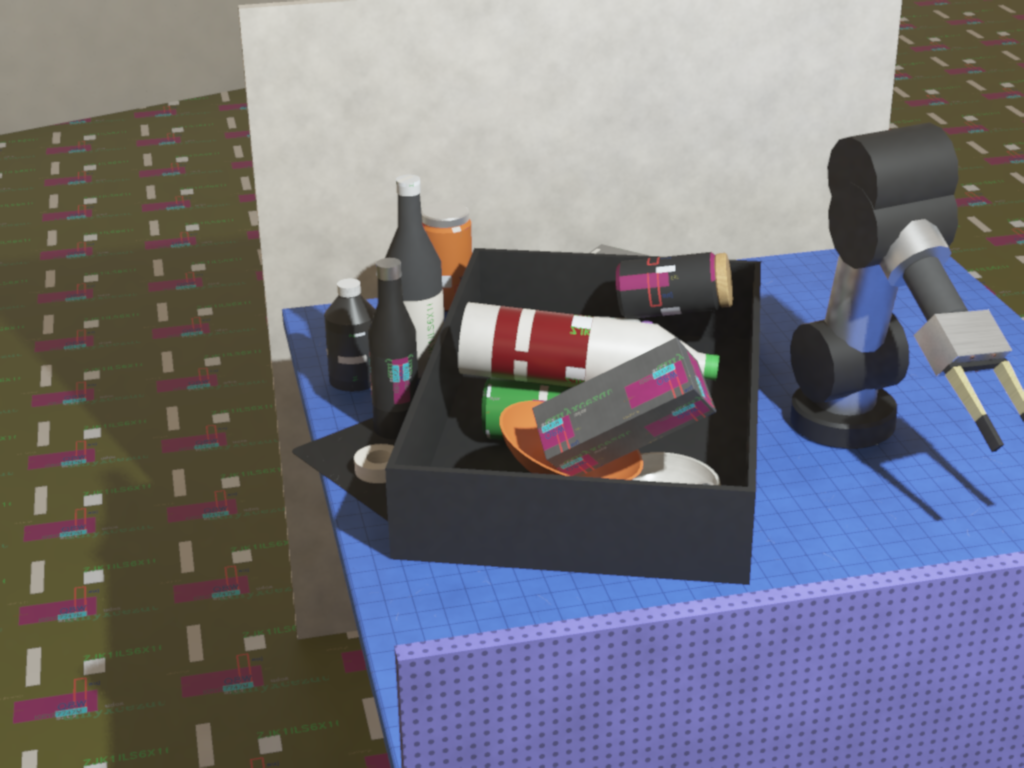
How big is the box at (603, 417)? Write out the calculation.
Physical span ≈ 19.5 cm
Edges: (543, 446), (701, 371)
Span in pixels = √((701 - 543)² + (446 - 371)²) = 175 px
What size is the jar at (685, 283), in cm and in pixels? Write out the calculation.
Physical span ≈ 14.9 cm
Edges: (617, 290), (730, 279)
Span in pixels = √((730 - 617)² + (290 - 279)²) = 114 px
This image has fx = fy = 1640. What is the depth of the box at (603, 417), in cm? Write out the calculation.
Depth = focal length · physical span / span in pixels = 1640 · 19.5 / 175 = 182.7 cm
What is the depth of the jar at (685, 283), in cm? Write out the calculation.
Depth = focal length · physical span / span in pixels = 1640 · 14.9 / 114 = 214.4 cm
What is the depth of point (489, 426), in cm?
202.3
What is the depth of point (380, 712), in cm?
161.3
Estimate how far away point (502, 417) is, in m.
1.88
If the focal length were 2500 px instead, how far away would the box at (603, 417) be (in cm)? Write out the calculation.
Depth = focal length · physical span / span in pixels = 2500 · 19.5 / 175 = 278.6 cm
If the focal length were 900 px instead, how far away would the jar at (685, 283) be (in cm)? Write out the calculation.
Depth = focal length · physical span / span in pixels = 900 · 14.9 / 114 = 117.6 cm
